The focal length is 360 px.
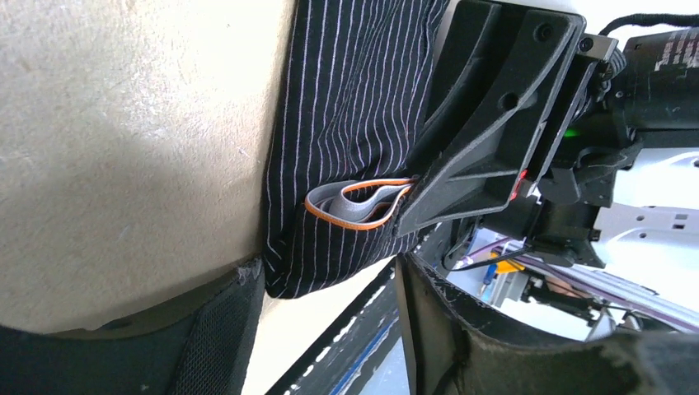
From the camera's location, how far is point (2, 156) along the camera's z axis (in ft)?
0.228

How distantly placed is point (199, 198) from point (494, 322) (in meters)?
0.091

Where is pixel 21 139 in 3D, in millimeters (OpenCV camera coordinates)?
(-67, -12, 71)

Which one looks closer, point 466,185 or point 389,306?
point 466,185

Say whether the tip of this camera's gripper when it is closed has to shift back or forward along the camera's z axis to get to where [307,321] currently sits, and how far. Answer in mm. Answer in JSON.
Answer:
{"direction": "forward", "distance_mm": 59}

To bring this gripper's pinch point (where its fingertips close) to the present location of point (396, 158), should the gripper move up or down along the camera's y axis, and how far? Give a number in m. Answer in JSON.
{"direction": "up", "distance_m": 0.046}

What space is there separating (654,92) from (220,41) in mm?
234

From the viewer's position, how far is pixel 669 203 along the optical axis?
0.878 feet

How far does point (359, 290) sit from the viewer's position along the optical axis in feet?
0.842

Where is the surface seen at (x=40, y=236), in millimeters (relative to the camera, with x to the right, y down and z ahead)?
(-72, 8, 80)

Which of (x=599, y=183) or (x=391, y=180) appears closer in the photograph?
(x=391, y=180)

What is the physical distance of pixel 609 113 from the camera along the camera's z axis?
24.2cm

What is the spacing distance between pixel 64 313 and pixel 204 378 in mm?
42

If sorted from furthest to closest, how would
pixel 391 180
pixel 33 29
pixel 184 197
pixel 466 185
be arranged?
pixel 466 185 > pixel 391 180 > pixel 184 197 > pixel 33 29

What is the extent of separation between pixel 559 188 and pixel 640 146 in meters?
0.060

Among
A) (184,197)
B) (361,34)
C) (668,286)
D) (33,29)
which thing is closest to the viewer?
(33,29)

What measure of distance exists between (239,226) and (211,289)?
3.5 centimetres

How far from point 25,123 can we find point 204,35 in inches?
1.79

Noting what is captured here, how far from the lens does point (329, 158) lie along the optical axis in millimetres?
146

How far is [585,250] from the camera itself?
38.0 cm

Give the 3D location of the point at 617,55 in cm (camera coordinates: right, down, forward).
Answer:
(15.1, -8.4, 20.1)

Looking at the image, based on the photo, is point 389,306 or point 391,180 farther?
point 389,306

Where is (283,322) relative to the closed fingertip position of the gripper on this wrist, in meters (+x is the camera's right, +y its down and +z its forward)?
(-0.029, 0.039, 0.036)

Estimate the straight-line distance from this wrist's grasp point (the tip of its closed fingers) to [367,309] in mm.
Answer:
140

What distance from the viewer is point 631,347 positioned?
33 mm

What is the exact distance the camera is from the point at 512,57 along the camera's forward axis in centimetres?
16.7

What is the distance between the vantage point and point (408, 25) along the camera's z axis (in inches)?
6.30
